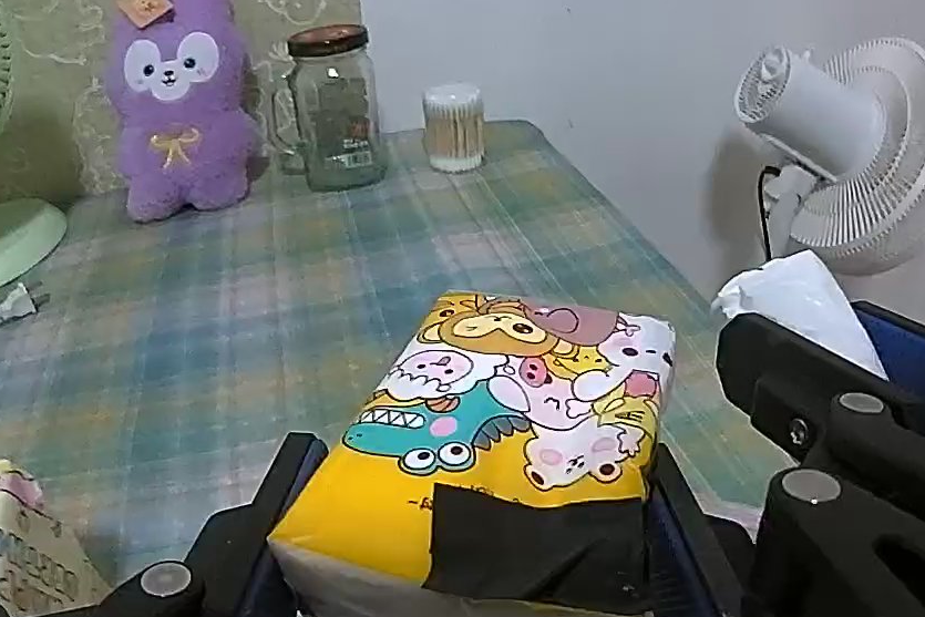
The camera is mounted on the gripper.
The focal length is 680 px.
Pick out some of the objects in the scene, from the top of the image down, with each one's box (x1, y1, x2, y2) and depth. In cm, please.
1. glass mason jar: [287, 24, 386, 191]; 56.8 cm
2. cotton swab container: [423, 83, 484, 173]; 60.9 cm

